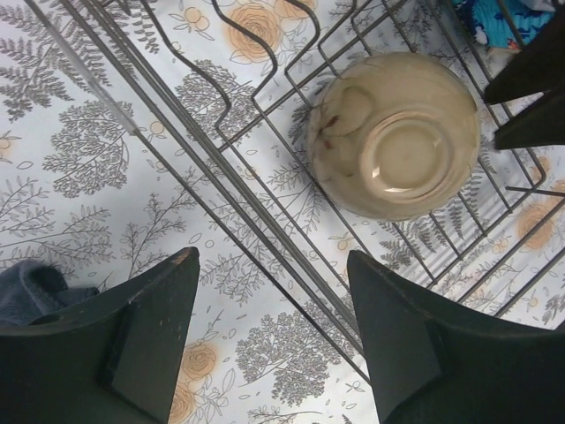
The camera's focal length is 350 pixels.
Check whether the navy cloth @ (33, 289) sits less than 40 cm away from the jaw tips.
Yes
